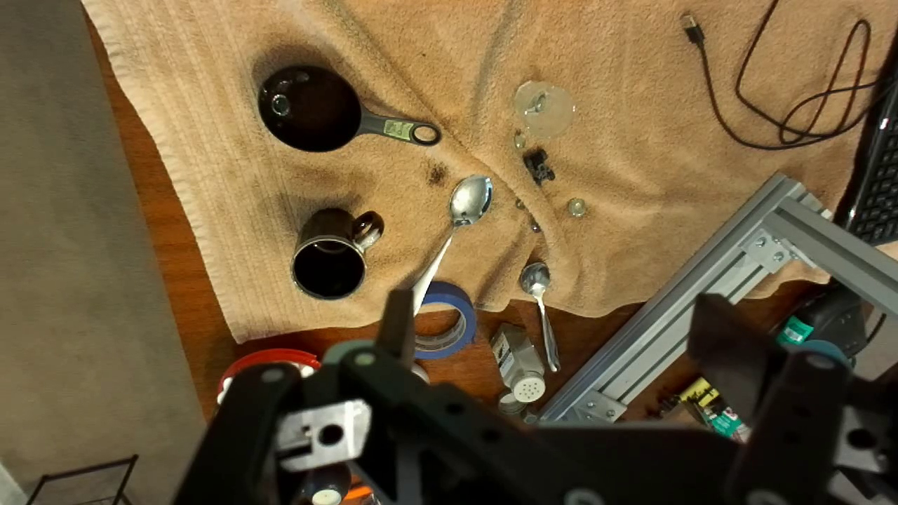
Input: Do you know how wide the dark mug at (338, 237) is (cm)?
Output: 6.8 cm
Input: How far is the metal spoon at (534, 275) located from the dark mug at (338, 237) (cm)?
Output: 25.5 cm
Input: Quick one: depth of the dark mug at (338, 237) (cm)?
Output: 49.2 cm
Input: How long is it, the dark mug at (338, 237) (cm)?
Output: 9.7 cm
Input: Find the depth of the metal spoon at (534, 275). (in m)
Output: 0.631 m
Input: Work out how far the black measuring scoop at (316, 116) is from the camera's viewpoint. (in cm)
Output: 50.8 cm
